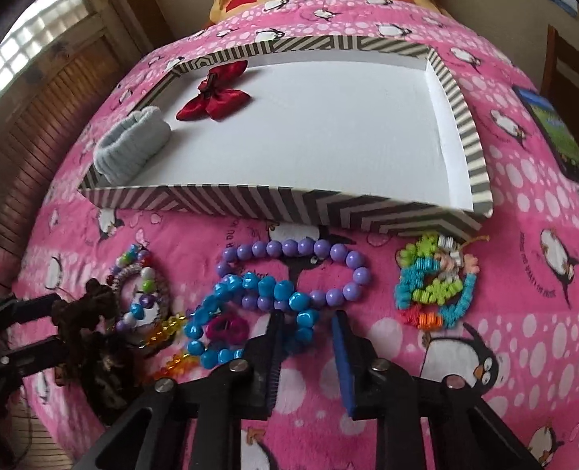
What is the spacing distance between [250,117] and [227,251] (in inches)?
5.33

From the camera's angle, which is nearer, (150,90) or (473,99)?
(473,99)

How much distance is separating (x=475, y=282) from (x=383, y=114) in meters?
0.149

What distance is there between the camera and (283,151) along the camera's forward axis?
17.9cm

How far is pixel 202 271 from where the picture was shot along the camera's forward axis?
14.9 cm

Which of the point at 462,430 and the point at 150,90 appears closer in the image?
the point at 462,430

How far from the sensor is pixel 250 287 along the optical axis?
0.416 feet

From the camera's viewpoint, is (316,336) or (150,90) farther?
(150,90)

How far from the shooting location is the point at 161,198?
0.512ft

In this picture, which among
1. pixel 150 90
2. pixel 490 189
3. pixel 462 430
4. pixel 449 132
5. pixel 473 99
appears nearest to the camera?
pixel 462 430

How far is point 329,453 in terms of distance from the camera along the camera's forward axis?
87 mm

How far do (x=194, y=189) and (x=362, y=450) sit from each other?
16.8 centimetres

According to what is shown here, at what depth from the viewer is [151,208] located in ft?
0.587

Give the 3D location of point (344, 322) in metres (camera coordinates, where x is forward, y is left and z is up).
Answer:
(0.104, -0.024, -0.039)

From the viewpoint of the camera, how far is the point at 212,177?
0.183 m

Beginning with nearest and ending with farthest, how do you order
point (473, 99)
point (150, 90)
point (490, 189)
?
point (490, 189) < point (473, 99) < point (150, 90)

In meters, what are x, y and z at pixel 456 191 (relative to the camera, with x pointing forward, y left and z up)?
(0.130, -0.105, 0.030)

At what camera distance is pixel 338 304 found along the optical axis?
4.78 inches

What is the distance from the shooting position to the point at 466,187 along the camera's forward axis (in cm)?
11.8

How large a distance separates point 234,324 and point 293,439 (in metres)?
0.071

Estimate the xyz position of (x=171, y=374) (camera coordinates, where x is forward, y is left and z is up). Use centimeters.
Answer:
(12.2, 7.4, -8.3)

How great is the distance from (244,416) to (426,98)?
0.268 m

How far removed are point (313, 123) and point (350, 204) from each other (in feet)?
0.356
